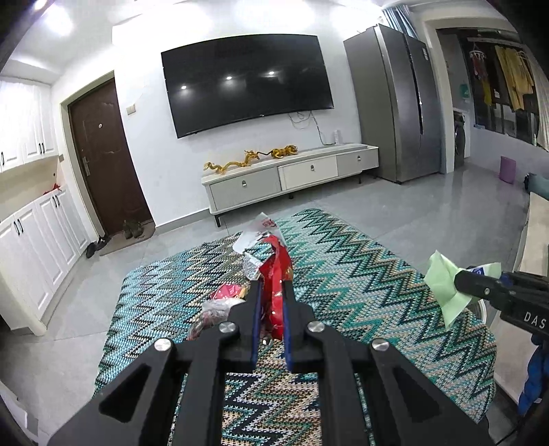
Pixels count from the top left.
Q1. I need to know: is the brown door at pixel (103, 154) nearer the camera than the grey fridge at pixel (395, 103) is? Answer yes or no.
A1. No

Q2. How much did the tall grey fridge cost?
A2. Can't tell from the photo

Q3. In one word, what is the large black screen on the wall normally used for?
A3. Watching

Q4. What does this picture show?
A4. A robot's black arms are over a patterned rug in a bright room, with crumpled wrappers or bags in view and a TV, a low cabinet and a fridge in the background.

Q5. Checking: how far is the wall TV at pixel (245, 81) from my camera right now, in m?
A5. 1.52

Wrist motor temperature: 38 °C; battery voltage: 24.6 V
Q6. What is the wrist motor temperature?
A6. 38 °C

